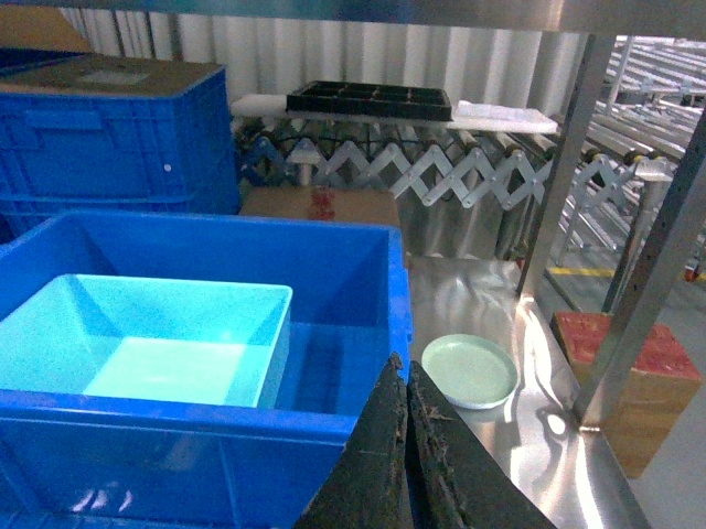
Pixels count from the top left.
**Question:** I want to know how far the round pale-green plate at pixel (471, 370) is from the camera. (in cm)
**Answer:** 86.9cm

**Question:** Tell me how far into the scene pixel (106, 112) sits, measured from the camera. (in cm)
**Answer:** 64.9cm

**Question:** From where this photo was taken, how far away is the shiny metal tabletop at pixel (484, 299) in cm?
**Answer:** 108.7cm

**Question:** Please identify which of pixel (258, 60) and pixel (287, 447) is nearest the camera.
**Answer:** Pixel (287, 447)

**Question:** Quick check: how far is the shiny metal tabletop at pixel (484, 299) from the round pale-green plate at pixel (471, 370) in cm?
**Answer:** 26.7cm

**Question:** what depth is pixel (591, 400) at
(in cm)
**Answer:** 73.3cm

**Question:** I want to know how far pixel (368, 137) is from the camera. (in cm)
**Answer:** 118.0cm

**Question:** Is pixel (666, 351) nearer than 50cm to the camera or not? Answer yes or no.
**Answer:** No

